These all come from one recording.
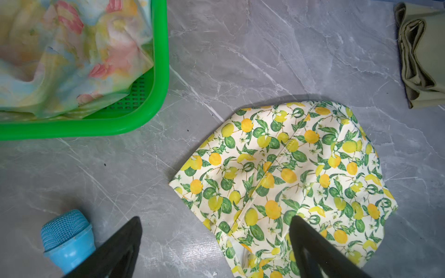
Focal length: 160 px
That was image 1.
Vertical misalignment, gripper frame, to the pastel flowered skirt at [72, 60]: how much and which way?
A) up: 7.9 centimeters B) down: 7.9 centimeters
A
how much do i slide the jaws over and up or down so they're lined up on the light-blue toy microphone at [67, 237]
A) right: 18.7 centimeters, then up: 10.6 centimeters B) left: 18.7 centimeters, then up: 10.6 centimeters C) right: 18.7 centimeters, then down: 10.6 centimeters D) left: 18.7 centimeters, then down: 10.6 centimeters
D
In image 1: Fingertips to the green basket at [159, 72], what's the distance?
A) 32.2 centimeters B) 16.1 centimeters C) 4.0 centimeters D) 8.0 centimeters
B
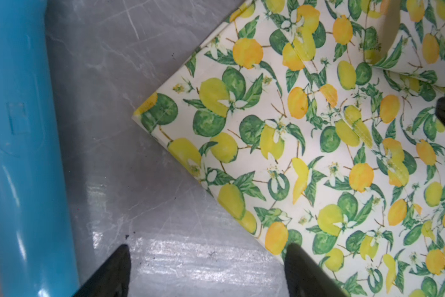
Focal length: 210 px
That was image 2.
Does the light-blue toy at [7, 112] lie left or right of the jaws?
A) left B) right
A
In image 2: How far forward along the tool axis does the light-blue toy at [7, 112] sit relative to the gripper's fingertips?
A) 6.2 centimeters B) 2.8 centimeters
B
